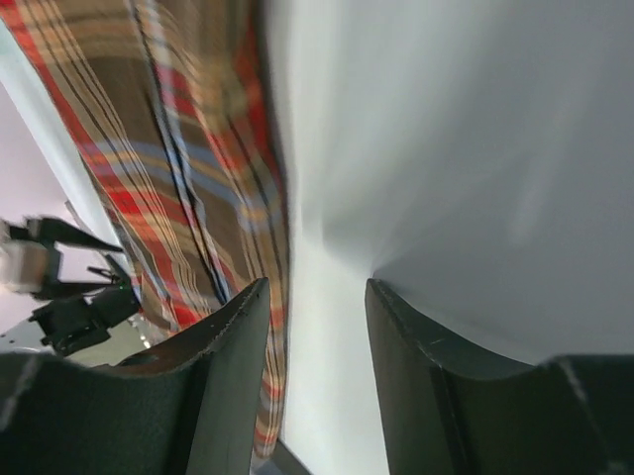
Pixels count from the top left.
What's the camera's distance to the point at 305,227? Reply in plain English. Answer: The depth of the point at 305,227 is 16.5 centimeters.
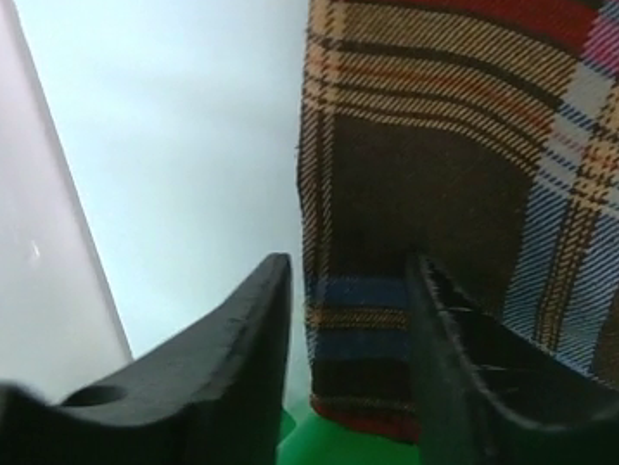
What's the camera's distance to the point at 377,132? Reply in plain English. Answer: The depth of the point at 377,132 is 12.5 centimeters.
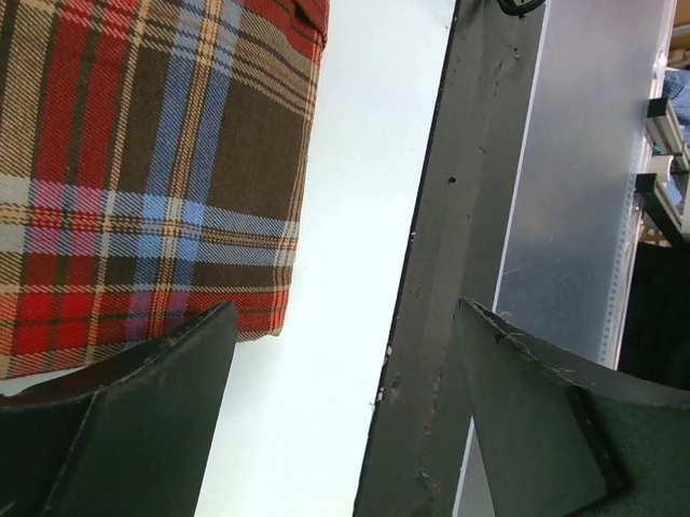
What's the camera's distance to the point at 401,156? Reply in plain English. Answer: The depth of the point at 401,156 is 26.2 centimeters.
